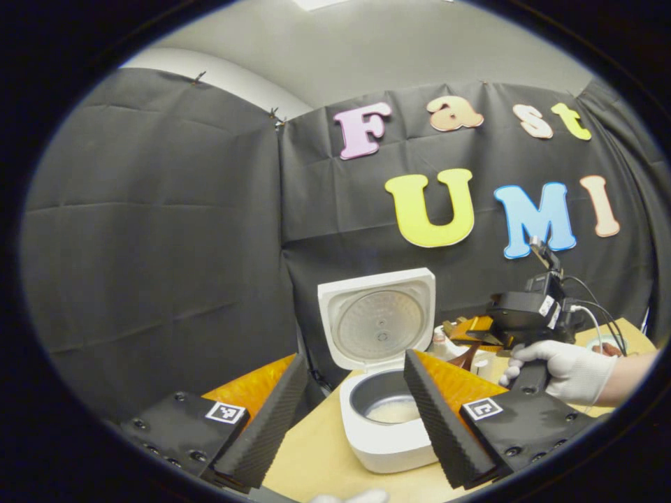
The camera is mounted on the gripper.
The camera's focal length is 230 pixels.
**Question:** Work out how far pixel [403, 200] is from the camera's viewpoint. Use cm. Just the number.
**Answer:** 84.3

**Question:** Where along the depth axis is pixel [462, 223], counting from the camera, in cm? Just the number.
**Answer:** 74.2

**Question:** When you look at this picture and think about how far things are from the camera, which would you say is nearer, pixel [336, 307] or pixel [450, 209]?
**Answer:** pixel [336, 307]

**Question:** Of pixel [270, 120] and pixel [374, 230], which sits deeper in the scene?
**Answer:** pixel [270, 120]

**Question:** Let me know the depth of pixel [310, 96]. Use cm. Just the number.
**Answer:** 216.4

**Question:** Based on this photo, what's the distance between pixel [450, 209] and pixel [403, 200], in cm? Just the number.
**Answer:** 19.4

